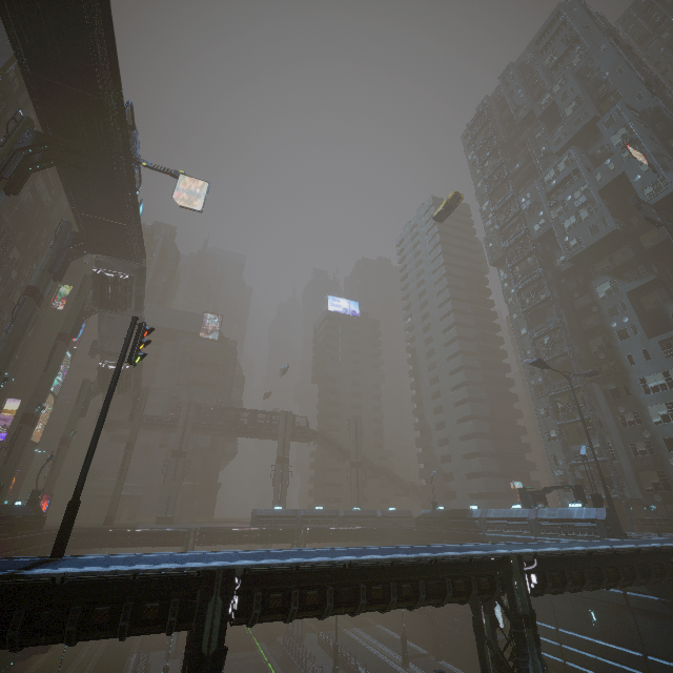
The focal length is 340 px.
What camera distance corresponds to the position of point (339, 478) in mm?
73250

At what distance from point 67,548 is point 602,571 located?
4762cm

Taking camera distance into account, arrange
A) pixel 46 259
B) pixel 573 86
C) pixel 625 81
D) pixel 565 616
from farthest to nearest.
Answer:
pixel 573 86, pixel 625 81, pixel 46 259, pixel 565 616

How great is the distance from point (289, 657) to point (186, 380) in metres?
50.6

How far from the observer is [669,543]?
67.7ft

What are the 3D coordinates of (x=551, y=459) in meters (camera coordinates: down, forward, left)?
(15.62, 42.91, -27.42)

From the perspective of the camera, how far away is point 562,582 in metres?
16.6

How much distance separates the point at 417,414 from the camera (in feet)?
233

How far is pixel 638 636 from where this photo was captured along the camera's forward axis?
21.4 m

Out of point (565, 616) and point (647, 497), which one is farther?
point (647, 497)

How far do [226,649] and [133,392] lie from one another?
46.2 metres

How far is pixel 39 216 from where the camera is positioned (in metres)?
40.5

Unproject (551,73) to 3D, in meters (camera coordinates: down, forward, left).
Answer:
(-42.57, 54.38, -34.75)

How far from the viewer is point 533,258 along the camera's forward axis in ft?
162

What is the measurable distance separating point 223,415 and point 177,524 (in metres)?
18.9

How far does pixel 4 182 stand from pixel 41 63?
26.9ft

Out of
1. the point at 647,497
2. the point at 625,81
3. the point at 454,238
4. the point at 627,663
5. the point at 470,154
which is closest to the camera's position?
the point at 627,663

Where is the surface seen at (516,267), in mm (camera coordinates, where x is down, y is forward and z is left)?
(-10612, 51844, -27785)

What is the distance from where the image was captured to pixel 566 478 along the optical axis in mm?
40781

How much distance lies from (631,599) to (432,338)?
52.7 meters

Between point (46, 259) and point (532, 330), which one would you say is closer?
point (46, 259)

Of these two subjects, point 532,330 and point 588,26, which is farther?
point 588,26

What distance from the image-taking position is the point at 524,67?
197 ft
